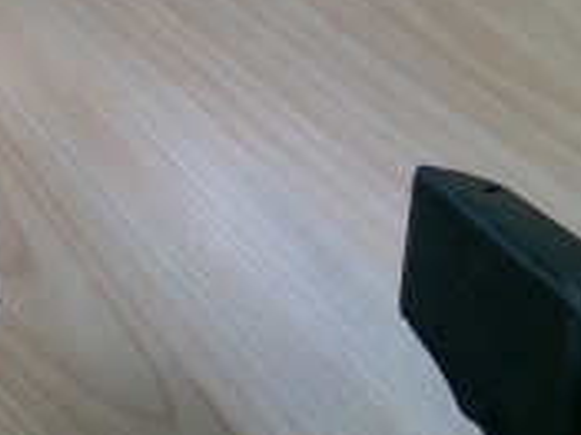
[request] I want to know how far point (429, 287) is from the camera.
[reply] approximately 9.5 centimeters
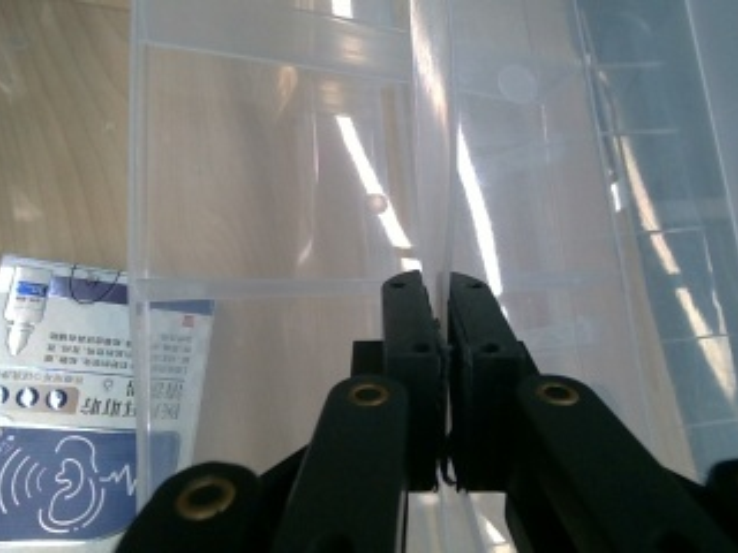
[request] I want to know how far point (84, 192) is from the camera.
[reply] approximately 26.3 centimeters
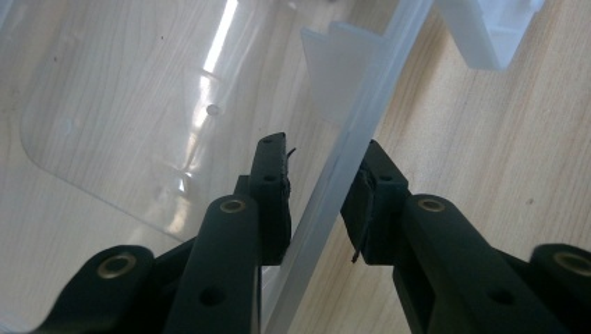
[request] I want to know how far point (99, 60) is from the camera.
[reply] approximately 17.4 centimeters
